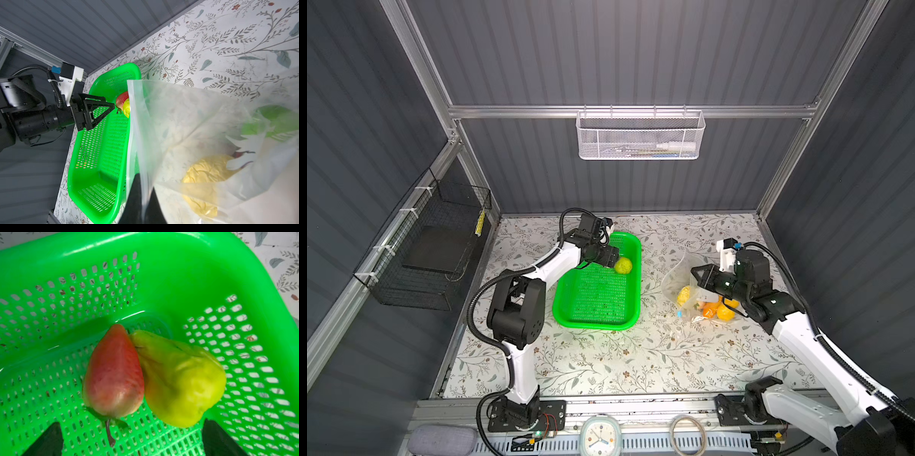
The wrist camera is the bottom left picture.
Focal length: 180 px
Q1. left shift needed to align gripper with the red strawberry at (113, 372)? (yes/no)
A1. yes

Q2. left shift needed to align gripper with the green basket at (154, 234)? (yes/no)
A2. no

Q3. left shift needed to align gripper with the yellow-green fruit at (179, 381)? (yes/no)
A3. no

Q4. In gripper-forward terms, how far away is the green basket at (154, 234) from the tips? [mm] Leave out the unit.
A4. 69

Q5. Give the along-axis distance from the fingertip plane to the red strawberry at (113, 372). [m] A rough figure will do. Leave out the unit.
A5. 0.04

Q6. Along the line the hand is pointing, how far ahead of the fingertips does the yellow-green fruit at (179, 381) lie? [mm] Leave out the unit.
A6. 38

